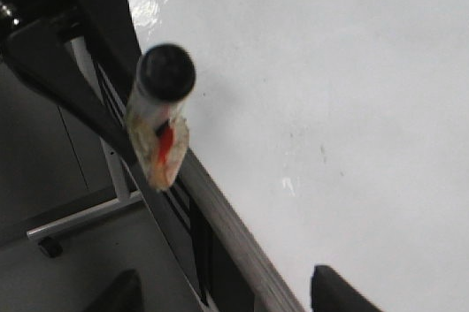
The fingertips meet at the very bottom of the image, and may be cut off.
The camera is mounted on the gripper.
### Measure the gap from the fingertips to the whiteboard @ 367,110.
approx. 17.6 cm

